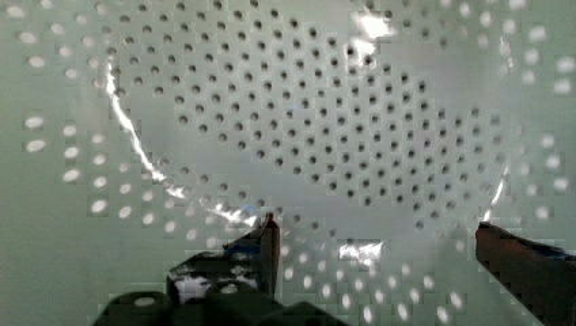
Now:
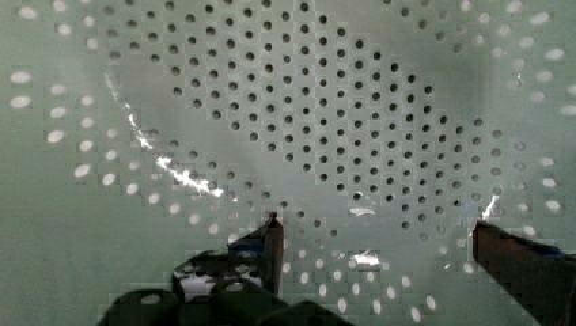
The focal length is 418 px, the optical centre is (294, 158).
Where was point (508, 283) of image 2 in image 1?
on the gripper
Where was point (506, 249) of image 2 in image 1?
on the gripper
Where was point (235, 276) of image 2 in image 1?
on the gripper
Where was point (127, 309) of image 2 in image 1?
on the gripper
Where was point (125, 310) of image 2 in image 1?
on the gripper
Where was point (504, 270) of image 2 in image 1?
on the gripper
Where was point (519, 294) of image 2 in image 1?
on the gripper
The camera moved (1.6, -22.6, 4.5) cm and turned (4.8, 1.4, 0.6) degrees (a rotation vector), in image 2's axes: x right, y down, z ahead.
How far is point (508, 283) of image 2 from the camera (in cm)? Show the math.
Match in image 1: it moves with the camera, so can't triangulate
Depth ≈ 14.6 cm
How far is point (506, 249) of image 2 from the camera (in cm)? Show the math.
Match in image 1: it moves with the camera, so can't triangulate
Depth ≈ 14.8 cm
